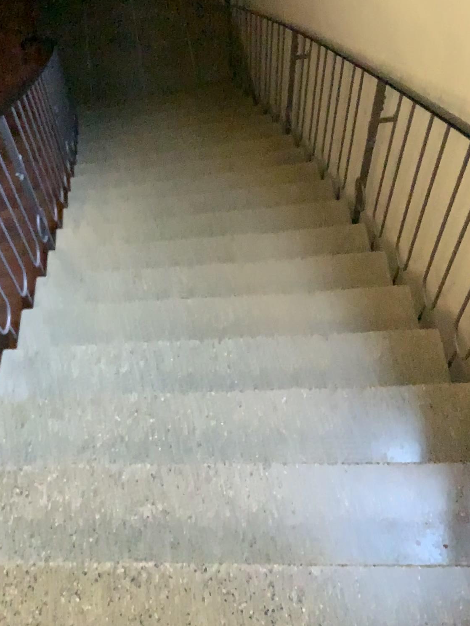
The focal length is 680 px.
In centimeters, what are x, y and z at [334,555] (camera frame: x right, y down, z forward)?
(24, 59, 168)

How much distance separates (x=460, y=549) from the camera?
172 centimetres

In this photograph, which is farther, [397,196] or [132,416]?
[397,196]

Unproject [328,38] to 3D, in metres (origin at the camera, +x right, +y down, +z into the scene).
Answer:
(0.55, -1.60, 3.90)

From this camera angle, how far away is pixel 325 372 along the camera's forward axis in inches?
93.5

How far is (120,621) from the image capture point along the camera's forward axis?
1530 millimetres

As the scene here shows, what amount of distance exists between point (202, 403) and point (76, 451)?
43cm

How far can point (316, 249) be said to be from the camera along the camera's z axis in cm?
328

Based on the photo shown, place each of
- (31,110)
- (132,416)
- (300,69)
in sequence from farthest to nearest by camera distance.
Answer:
1. (300,69)
2. (31,110)
3. (132,416)

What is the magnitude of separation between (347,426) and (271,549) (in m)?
0.57

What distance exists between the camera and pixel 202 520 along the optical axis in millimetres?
1775

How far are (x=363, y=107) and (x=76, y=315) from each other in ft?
5.70

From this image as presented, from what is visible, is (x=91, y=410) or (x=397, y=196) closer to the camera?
(x=91, y=410)

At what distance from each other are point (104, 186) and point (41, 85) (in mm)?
750

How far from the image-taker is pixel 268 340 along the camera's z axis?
2.57 m

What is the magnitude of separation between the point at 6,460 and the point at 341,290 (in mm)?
1549

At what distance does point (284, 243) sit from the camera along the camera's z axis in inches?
133

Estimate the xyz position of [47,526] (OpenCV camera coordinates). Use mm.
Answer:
(-489, 559, 1773)

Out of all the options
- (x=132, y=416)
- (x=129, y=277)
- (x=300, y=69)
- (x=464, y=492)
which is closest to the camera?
(x=464, y=492)

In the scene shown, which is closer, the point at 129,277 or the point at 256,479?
the point at 256,479

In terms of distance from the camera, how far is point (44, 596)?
156 cm

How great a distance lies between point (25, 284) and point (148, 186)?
4.88 feet

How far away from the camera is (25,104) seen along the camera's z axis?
339 centimetres
